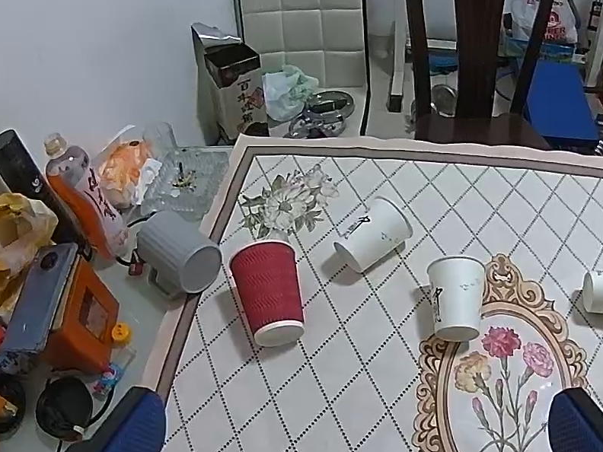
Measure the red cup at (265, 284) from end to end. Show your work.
Real size ≈ 12.4 cm
Edge pixels: (260, 242), (273, 345)
Size in pixels = √((273 - 260)² + (345 - 242)²) = 104 px
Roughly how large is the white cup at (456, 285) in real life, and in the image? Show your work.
Real size ≈ 9.9 cm
Edge pixels: (456, 256), (456, 341)
Size in pixels = 341 - 256 = 85 px
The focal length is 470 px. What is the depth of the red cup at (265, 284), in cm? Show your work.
Distance from the camera = focal length · real size / size in pixels = 470 · 12.4 / 104 = 56.0 cm
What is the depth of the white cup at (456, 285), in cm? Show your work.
Distance from the camera = focal length · real size / size in pixels = 470 · 9.9 / 85 = 54.7 cm
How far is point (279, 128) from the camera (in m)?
1.305
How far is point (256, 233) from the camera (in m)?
0.676
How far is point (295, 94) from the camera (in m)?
1.301
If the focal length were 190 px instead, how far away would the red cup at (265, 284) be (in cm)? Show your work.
Distance from the camera = focal length · real size / size in pixels = 190 · 12.4 / 104 = 22.7 cm
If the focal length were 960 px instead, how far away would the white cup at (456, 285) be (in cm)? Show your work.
Distance from the camera = focal length · real size / size in pixels = 960 · 9.9 / 85 = 111.8 cm
